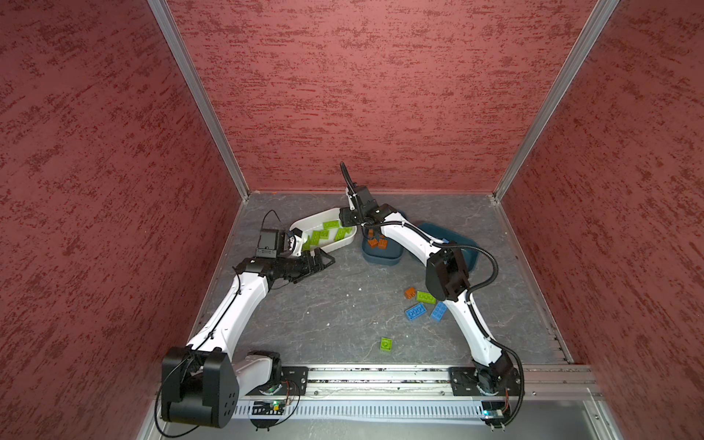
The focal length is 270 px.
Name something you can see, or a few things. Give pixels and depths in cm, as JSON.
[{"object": "small green lego", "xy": [386, 344], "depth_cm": 83.4}, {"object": "aluminium rail", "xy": [541, 382], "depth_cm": 76.9}]
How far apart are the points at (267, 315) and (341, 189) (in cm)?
65.2
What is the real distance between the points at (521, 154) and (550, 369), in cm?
77.9
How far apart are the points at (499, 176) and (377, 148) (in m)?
0.593
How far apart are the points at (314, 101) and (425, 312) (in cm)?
81.9
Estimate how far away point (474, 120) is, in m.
1.000
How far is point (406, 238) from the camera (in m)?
0.684
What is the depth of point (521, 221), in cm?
112.6
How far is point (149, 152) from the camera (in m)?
0.706
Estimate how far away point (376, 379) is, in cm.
76.9
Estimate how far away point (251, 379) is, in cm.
56.2
